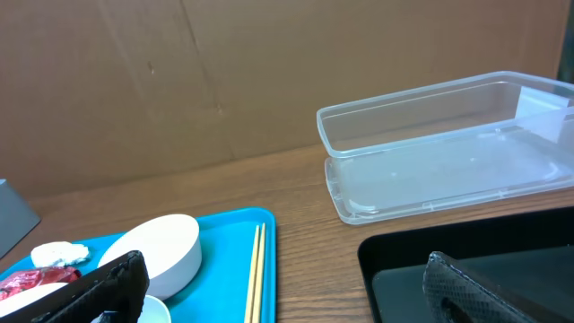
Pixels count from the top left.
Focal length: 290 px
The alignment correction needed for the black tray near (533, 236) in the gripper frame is 0.243 metres to the right and 0.114 metres down.
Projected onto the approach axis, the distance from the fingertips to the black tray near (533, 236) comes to 0.156 metres.
